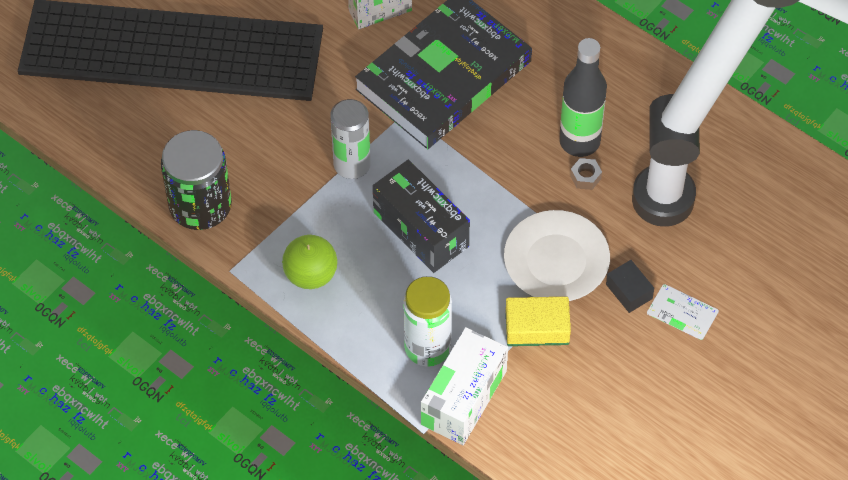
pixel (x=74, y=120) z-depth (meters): 3.40
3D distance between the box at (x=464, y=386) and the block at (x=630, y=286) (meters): 0.29
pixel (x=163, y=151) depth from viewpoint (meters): 3.21
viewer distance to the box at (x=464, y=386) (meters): 3.09
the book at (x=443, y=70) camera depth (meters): 3.40
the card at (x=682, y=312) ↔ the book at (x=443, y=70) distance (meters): 0.50
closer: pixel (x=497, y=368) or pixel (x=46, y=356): pixel (x=497, y=368)
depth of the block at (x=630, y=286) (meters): 3.22
